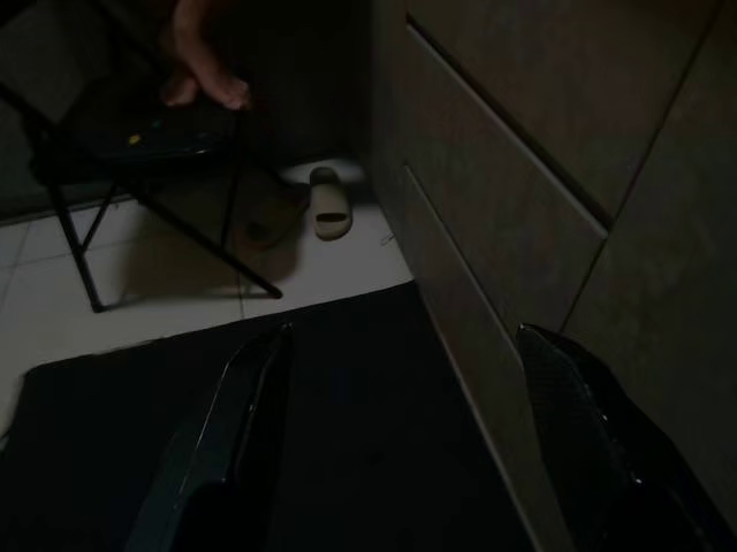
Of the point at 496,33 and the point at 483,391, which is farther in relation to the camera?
the point at 483,391

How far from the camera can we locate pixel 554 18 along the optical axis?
1.124ft

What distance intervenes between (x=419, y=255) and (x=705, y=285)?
621mm

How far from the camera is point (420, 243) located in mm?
852

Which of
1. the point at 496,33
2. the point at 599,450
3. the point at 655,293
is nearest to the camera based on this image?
the point at 599,450

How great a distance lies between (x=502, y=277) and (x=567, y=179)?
18.1 cm

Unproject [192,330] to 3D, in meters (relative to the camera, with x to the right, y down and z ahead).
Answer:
(-0.375, 0.135, 0.999)

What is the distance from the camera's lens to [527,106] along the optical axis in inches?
15.90

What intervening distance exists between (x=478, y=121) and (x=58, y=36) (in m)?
0.939

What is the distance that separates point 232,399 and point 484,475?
2.483 feet

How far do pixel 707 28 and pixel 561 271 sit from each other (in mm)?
220

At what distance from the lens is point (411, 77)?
0.678 m

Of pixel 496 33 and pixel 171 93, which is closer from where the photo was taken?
pixel 496 33

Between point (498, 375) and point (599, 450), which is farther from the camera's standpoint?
point (498, 375)

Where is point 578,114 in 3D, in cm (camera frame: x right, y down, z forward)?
(15.5, -11.3, 34.3)

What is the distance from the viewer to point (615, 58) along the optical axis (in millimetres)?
295

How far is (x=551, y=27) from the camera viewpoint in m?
0.349

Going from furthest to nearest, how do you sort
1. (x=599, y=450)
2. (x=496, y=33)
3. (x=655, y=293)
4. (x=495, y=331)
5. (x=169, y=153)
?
1. (x=169, y=153)
2. (x=495, y=331)
3. (x=496, y=33)
4. (x=655, y=293)
5. (x=599, y=450)

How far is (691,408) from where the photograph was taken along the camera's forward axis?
0.305 metres

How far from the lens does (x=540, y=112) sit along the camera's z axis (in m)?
0.389

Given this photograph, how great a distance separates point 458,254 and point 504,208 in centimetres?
17.4

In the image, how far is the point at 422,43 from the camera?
60.6cm

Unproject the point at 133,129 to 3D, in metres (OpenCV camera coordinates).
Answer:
(-0.435, -0.256, 0.864)
